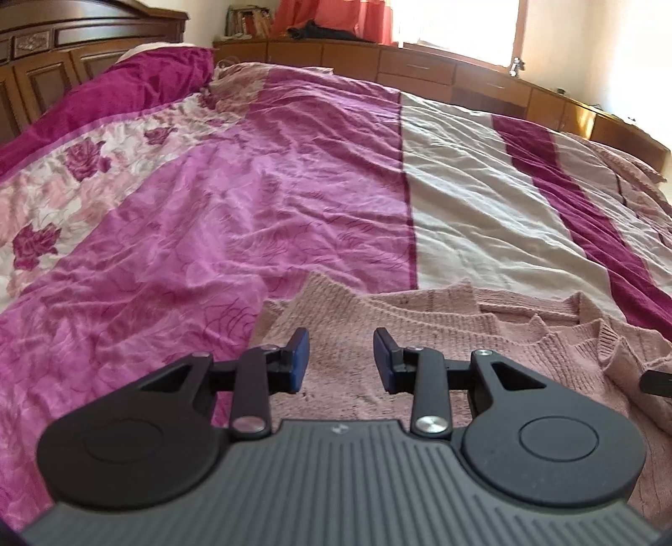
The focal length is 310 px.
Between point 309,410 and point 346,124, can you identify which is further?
point 346,124

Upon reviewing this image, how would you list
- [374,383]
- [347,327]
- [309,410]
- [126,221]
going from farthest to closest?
[126,221]
[347,327]
[374,383]
[309,410]

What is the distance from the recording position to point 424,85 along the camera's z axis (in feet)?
5.891

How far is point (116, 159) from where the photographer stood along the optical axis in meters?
0.481

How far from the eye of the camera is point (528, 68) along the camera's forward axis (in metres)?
1.900

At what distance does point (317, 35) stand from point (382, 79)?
0.539 meters

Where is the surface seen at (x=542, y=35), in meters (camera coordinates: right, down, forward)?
(1.710, -1.887, 1.702)

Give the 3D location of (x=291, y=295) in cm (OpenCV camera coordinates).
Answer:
(-4.3, 3.2, 27.0)

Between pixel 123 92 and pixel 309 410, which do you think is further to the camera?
pixel 123 92

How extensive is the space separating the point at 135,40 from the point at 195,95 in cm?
64.0

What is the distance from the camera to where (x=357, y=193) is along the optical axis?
0.430 metres

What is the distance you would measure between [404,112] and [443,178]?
0.329 m

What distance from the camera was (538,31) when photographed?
1.688 metres

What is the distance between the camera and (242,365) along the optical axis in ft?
0.286

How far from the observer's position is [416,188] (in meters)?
0.449

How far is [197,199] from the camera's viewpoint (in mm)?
364

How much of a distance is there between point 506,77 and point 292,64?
58.53 inches

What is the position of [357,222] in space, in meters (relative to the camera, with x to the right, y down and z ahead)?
(0.020, -0.043, 0.367)

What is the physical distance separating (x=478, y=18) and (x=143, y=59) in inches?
97.64

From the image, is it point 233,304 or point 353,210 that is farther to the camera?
point 353,210

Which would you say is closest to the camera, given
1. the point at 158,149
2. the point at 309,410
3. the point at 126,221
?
the point at 309,410

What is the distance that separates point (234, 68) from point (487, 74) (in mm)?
1702

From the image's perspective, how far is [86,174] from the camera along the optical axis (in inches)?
16.16
